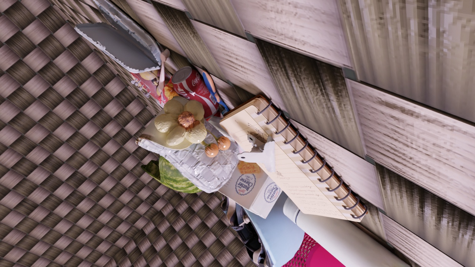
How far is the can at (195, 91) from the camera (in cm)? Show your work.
Endpoints: (177, 71), (215, 114)
Physical size ≈ 10.8 cm
Apparent size = √((215 − 177)² + (114 − 71)²) = 57 px
Focal length ≈ 340 px
Depth = focal length × physical size / apparent size = 340 × 10.8 / 57 = 64.4 cm
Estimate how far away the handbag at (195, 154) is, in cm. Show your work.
Endpoints: (152, 119), (231, 175)
Physical size ≈ 16.9 cm
Apparent size = √((231 − 152)² + (175 − 119)²) = 97 px
Depth = focal length × physical size / apparent size = 340 × 16.9 / 97 = 59.2 cm
